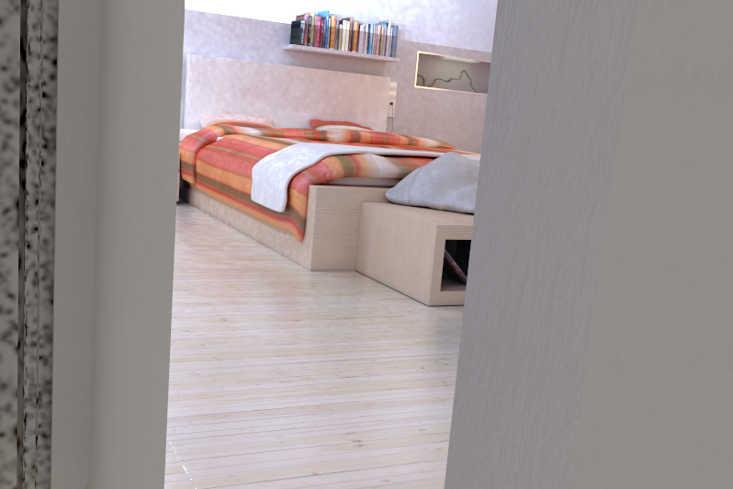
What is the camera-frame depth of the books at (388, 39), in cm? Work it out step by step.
Opposite edges: (387, 20), (384, 56)
Physical size across the view ≈ 28.6 cm
Size in the image = √((387 − 384)² + (56 − 20)²) = 36 px
Focal length ≈ 810 px
Distance from the camera = focal length × physical size / size in the image = 810 × 28.6 / 36 = 643.5 cm
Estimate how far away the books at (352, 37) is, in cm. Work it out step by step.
Opposite edges: (351, 18), (347, 51)
Physical size across the view ≈ 26.4 cm
Size in the image = √((351 − 347)² + (51 − 18)²) = 33 px
Distance from the camera = focal length × physical size / size in the image = 810 × 26.4 / 33 = 648.0 cm
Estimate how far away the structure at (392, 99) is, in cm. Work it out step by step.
Opposite edges: (393, 81), (390, 117)
Physical size across the view ≈ 30.0 cm
Size in the image = √((393 − 390)² + (117 − 81)²) = 36 px
Distance from the camera = focal length × physical size / size in the image = 810 × 30.0 / 36 = 675.0 cm
